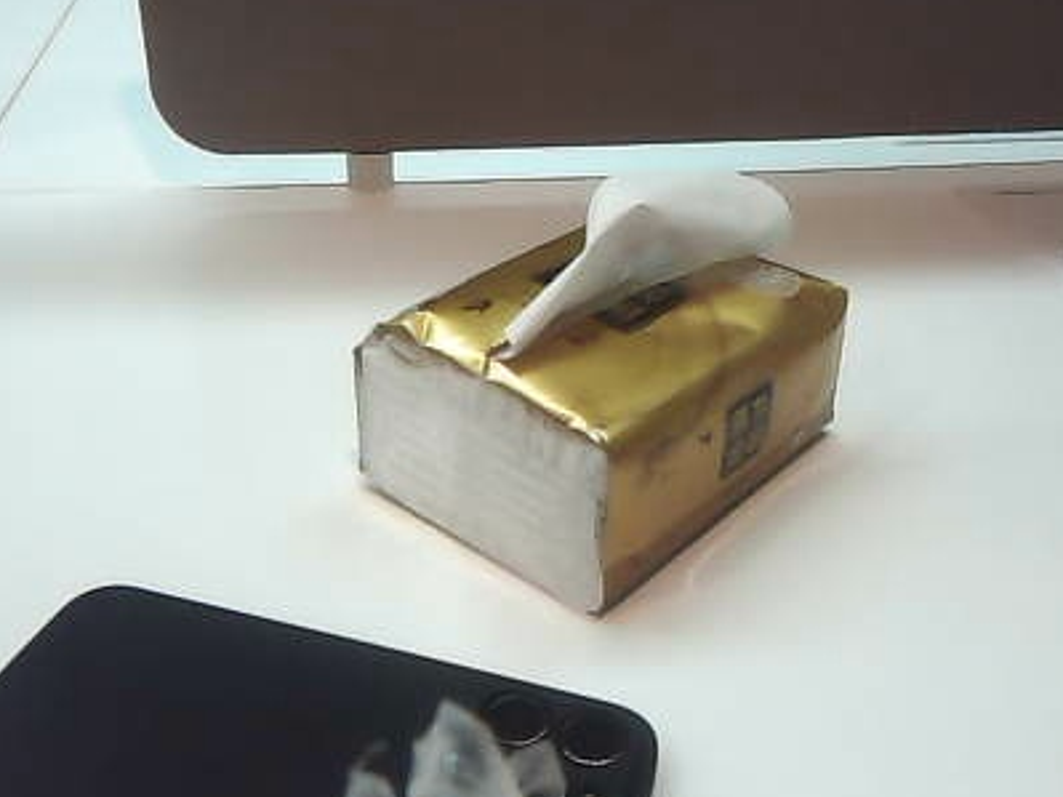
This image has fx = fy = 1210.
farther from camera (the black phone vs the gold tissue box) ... the gold tissue box
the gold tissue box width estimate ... 0.138m
